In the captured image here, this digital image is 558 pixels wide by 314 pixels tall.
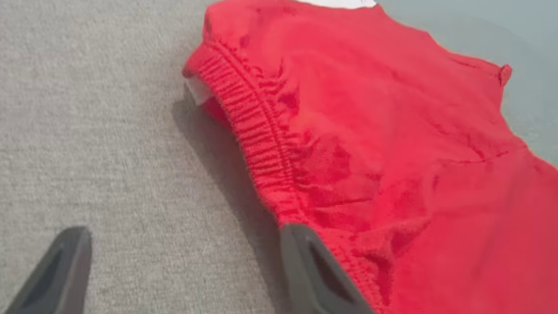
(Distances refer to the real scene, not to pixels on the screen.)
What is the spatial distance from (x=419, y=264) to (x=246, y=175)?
8.4 centimetres

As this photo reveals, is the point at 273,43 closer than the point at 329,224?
No

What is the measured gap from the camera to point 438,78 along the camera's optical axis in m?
0.366

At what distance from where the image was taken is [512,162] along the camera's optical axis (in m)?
0.314

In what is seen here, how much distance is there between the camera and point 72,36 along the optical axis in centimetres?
24.3

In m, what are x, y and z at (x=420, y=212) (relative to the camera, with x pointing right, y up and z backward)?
(0.064, -0.026, -0.234)

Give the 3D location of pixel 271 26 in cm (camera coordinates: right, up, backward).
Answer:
(-0.5, 7.6, -29.2)

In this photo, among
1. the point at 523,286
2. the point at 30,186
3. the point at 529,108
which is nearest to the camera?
the point at 30,186

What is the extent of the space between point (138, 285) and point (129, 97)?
100 millimetres

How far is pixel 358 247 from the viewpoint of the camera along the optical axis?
0.619ft

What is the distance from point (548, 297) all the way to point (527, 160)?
0.336 feet

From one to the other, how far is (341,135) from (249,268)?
0.068m

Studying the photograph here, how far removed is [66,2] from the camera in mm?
267

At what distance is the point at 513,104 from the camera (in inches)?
16.95

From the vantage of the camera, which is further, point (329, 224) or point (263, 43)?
point (263, 43)

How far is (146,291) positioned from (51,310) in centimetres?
9.4

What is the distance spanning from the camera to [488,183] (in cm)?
28.7

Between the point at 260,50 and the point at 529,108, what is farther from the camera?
the point at 529,108

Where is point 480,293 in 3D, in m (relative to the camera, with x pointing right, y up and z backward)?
(0.089, -0.061, -0.226)

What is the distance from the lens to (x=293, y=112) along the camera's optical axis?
20.8 cm

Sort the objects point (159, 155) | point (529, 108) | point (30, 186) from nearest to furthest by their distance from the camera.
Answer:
point (30, 186) < point (159, 155) < point (529, 108)

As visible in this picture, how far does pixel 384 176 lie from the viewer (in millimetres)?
245
